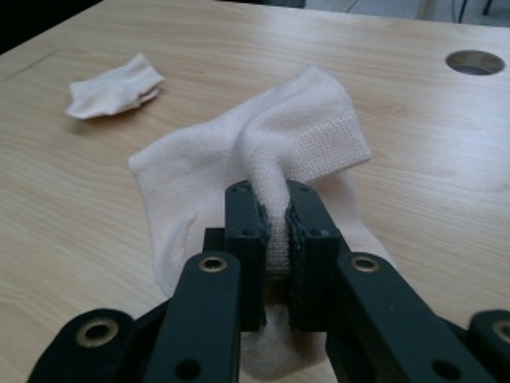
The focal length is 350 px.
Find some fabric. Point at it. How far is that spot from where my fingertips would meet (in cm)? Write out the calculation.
Where the fingertips would meet: at (267, 211), depth ≈ 11.2 cm
Fabric: at (115, 91), depth ≈ 32.7 cm
Ahead = object depth − fingertip depth = 32.7 − 11.2 = 21.5 cm
Right of the fingertips ≈ -12.7 cm
Down from the fingertips ≈ -10.0 cm
Distance = √(ahead² + right² + down²) = √(21.5² + (-12.7)² + (-10.0)²) = 26.9 cm
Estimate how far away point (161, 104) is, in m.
0.340
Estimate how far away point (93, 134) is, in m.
0.318
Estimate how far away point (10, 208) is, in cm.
26.5
